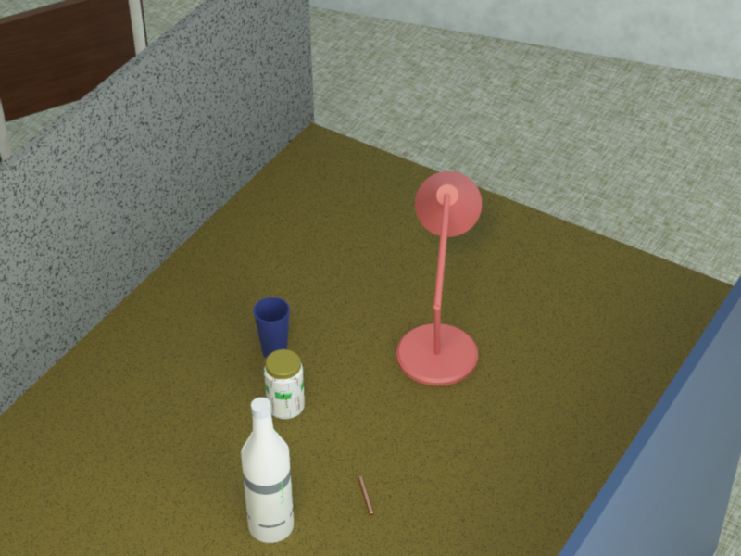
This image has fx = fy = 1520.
Give an estimate of the distance between the jar located at 284,384 and the spot at 471,170. Tell me briefly.
Estimated: 1.94 metres.
Is the cup located at 272,323 or is the spot at 261,420 the farther one from the camera? Tell me briefly.
the cup located at 272,323
Find the distance between the cup located at 272,323 and the bottle located at 267,478. Tell me briefly.
The distance is about 0.41 metres.
Need depth of the jar located at 284,384 from the camera. Tell me briefly.
I'd say 2.64 metres.
Let me check the distance from the spot at 417,339 to the spot at 201,52. Tell me briefly.
About 0.68 metres.
